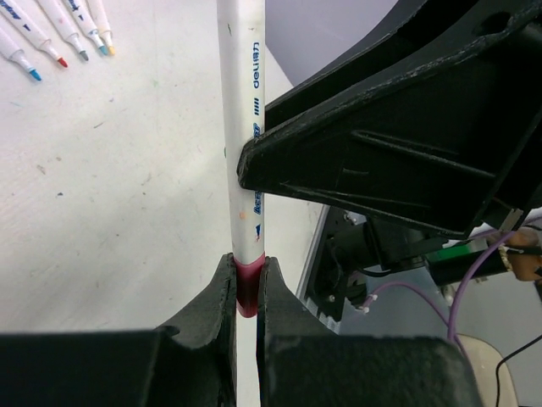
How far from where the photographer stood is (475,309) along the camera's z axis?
204.7 cm

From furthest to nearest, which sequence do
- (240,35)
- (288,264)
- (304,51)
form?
(304,51), (288,264), (240,35)

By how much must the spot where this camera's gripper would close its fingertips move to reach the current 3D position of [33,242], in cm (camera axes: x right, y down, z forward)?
(-14.6, -0.1, 5.9)

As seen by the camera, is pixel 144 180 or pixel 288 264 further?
pixel 288 264

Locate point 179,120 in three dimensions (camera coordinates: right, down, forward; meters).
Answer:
(-0.102, -0.090, 0.349)

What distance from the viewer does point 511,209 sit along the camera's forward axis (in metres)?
0.11

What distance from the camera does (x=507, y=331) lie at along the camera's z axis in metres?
2.08

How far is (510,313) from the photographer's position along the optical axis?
2.16m

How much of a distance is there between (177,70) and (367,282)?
0.43 metres

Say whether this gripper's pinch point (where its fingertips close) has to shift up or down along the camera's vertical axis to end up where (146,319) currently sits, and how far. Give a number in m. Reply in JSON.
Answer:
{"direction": "down", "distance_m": 0.061}

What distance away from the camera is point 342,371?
31 mm

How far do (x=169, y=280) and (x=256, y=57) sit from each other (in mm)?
226

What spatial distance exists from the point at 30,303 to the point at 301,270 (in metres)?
0.30

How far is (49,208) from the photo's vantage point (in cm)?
22.2

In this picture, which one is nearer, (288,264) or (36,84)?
(36,84)

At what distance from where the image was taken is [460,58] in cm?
8.8

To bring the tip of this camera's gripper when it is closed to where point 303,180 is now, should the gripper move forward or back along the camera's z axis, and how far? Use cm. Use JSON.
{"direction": "back", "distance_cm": 4.5}

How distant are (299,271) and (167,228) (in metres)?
0.20

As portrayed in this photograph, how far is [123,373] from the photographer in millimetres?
31

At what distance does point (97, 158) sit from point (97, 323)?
0.12 meters

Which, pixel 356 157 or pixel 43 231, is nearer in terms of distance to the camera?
pixel 356 157

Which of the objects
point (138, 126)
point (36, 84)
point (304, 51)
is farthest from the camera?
point (304, 51)

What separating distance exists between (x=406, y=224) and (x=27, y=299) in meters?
0.22

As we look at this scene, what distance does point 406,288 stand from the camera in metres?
0.69

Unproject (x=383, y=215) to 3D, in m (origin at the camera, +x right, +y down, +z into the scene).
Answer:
(0.037, 0.003, 0.113)

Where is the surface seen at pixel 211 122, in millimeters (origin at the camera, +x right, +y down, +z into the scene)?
(-76, -98, 388)

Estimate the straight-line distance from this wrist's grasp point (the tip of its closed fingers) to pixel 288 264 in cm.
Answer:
27.1
